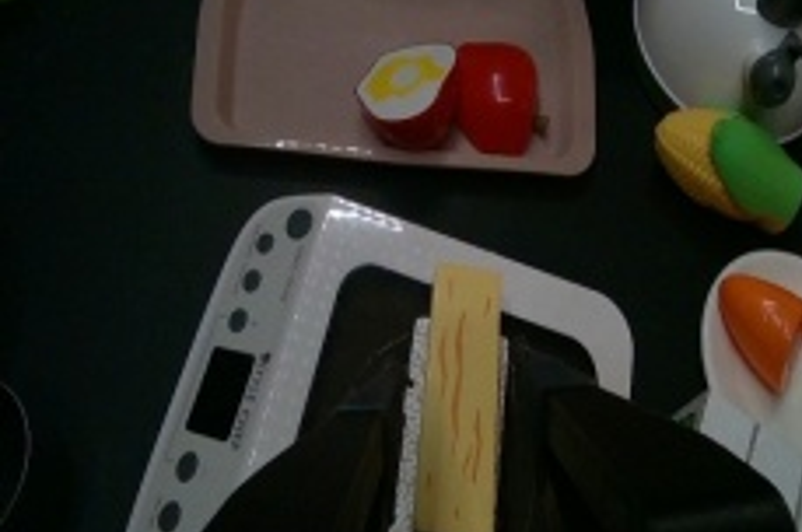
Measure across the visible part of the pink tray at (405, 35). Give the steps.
Physical span: about 22.8 cm
Edges: (200, 13), (589, 56)
Span in pixels = sqrt((589 - 200)^2 + (56 - 13)^2) = 391 px
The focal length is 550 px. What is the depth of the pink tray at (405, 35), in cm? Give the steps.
Distance from the camera = focal length * physical span / span in pixels = 550 * 22.8 / 391 = 32.1 cm
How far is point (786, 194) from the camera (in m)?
0.287
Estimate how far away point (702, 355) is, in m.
0.283
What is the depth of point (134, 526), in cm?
20.5
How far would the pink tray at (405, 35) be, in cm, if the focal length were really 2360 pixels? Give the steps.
Distance from the camera = focal length * physical span / span in pixels = 2360 * 22.8 / 391 = 137.6 cm
